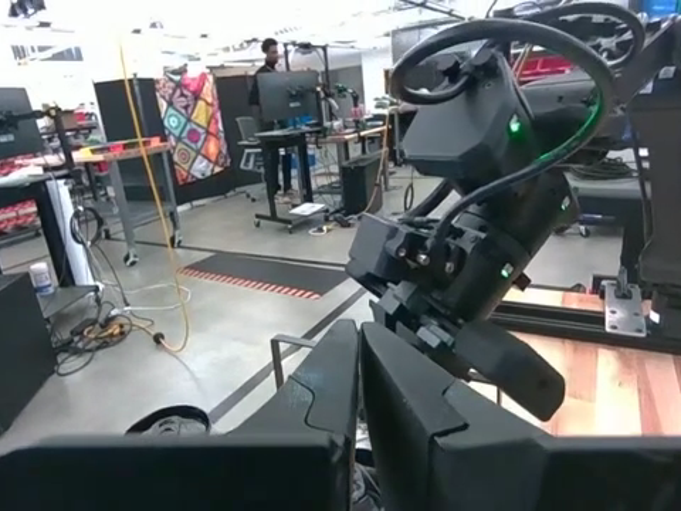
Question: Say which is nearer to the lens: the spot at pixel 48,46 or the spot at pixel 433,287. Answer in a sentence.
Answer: Of the spot at pixel 48,46 and the spot at pixel 433,287, nearest the camera position is the spot at pixel 433,287.

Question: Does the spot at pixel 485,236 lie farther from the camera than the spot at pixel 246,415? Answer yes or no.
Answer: no

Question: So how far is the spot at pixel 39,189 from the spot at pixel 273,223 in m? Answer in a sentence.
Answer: The distance separating the spot at pixel 39,189 and the spot at pixel 273,223 is roughly 2.34 m.

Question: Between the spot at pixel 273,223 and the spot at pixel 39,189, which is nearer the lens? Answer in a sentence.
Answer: Looking at the spot at pixel 39,189 and the spot at pixel 273,223, what sits nearer the lens is the spot at pixel 39,189.

